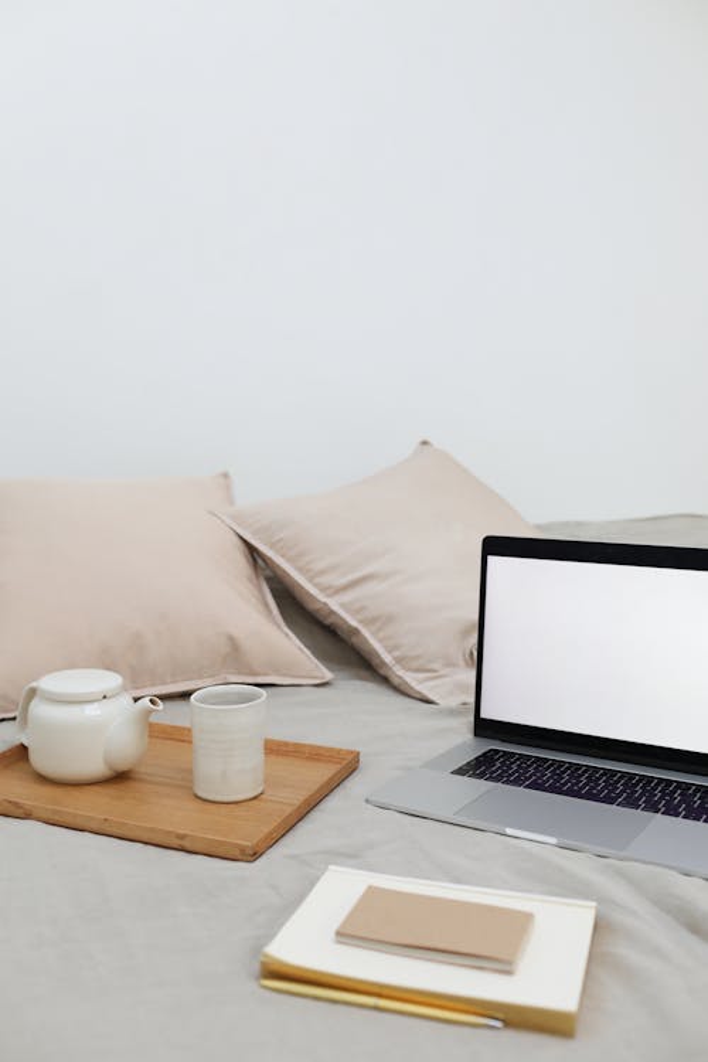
From this photo, how wide is the white ribbed mug at pixel 228,742? I need it in cm. Just the number.
7
Let me check the distance from the beige pillow at pixel 391,565 to the white ribbed mug at pixel 228,742. I need it in cm. Just the number.
62
Estimate the physical length of the white ribbed mug at pixel 228,742 from the picture. I need it in cm. Just the number.
11
How far does the notebook at pixel 436,980 extend at its longest? I need it in cm. Just the number.
24
In the real world, how long is the teapot lid? I need it in cm. Just the number.
8
Could you figure out which of the beige pillow at pixel 391,565 and the notebook at pixel 436,980 is farther away?
beige pillow
